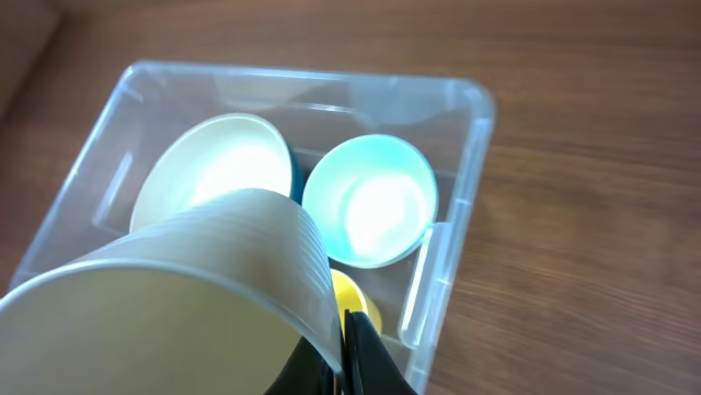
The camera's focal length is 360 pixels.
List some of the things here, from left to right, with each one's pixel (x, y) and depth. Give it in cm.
- clear plastic bin: [152, 104]; 40.7 cm
- white bowl: [220, 155]; 41.7 cm
- yellow cup: [349, 296]; 26.2 cm
- light blue cup: [371, 200]; 35.7 cm

